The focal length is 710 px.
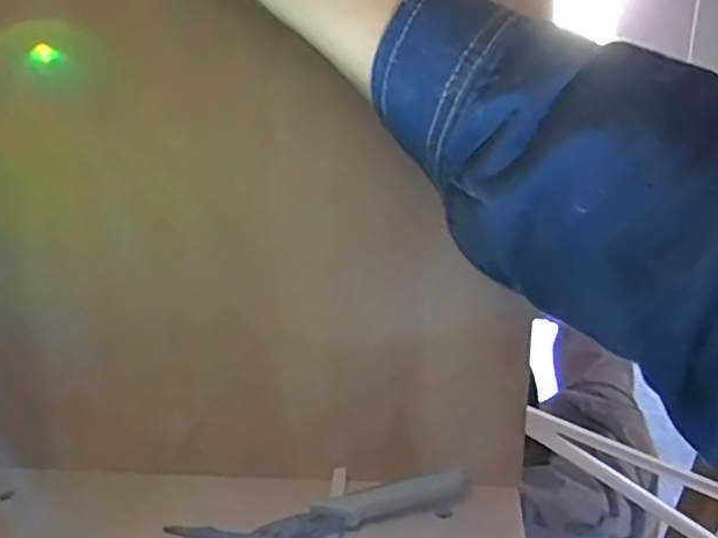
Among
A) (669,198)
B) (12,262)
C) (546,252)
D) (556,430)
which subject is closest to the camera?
(669,198)

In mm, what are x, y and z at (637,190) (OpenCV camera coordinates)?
(107, -30, 267)

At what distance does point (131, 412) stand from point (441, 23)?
0.339 metres

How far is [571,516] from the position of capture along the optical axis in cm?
85.2

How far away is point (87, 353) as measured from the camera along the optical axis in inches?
19.39

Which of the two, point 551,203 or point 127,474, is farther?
point 127,474

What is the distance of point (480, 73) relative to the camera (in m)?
0.295

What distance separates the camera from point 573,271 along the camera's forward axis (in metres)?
0.286

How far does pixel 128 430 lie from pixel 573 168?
361 mm

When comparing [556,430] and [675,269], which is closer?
[675,269]

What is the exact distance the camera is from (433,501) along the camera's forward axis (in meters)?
0.441

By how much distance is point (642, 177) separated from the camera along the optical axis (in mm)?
266

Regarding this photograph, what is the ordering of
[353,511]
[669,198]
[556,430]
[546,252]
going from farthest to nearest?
[556,430]
[353,511]
[546,252]
[669,198]

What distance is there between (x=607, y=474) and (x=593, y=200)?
11.38 inches

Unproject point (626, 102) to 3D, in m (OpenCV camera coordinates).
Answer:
(0.103, -0.064, 0.270)

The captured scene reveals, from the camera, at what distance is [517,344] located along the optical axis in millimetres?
445

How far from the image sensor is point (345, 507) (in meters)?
0.425

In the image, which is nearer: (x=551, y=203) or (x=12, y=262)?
(x=551, y=203)

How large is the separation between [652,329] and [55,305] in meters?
0.380

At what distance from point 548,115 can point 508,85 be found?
0.021m

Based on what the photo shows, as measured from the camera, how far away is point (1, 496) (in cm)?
47.5

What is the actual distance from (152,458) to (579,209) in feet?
1.167

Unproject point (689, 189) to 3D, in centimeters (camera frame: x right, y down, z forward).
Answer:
(12.4, -3.0, 26.0)
